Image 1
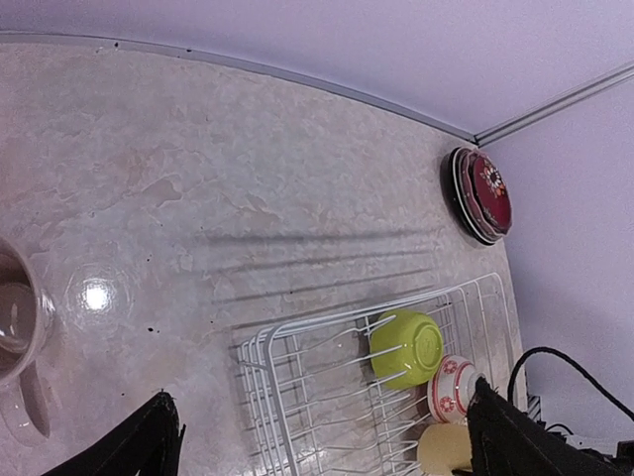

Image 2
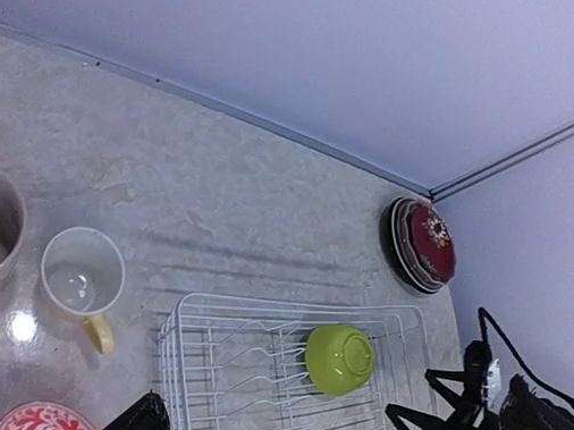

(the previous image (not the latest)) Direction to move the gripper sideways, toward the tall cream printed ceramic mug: left.
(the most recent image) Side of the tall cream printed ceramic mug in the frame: left.
